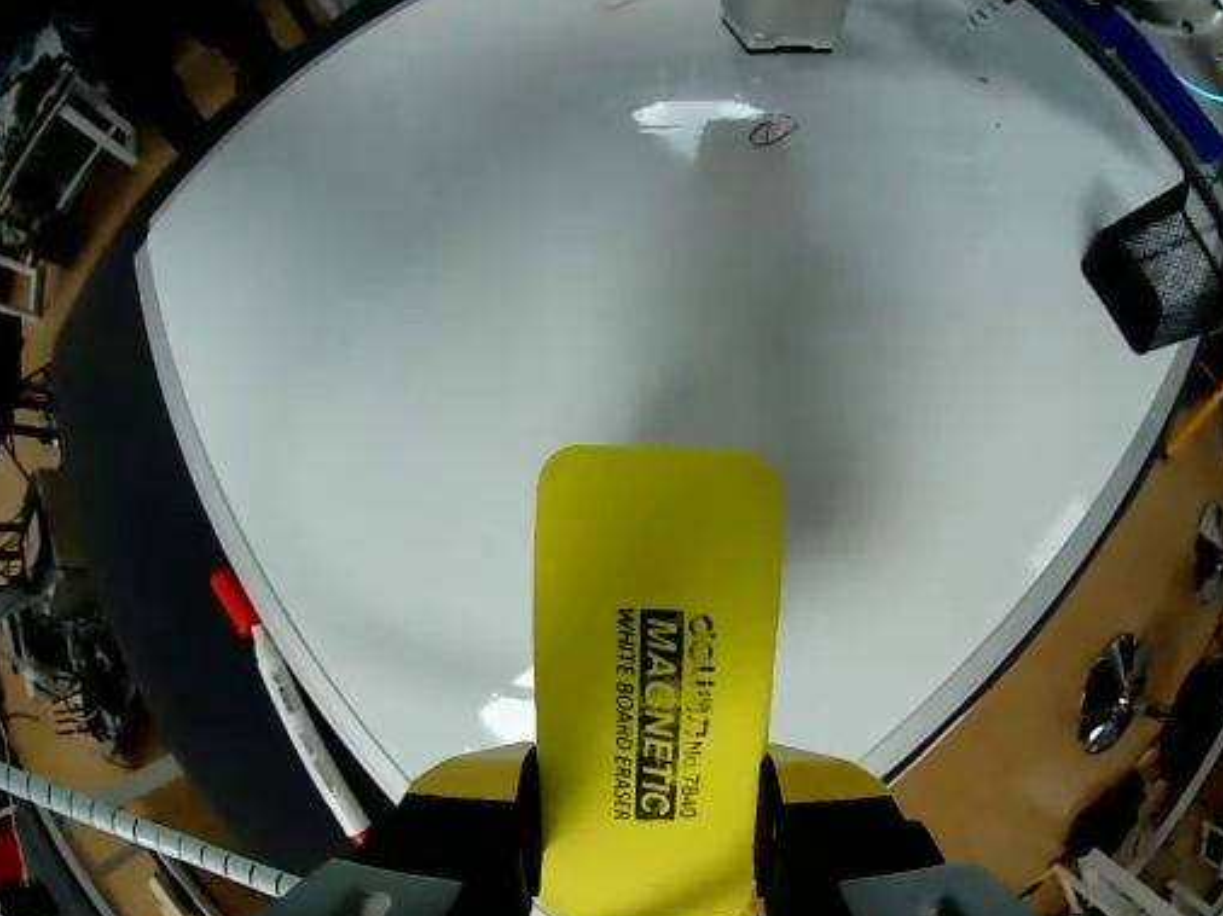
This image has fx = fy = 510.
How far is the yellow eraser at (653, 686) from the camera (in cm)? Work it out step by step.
True span ≈ 4.4 cm
Edge pixels: (535, 686), (769, 686)
Span in the image = 769 - 535 = 234 px
Depth = focal length × true span / span in the image = 510 × 4.4 / 234 = 9.6 cm
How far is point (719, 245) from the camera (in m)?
0.196
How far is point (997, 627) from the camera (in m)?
0.199
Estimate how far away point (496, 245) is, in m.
0.195
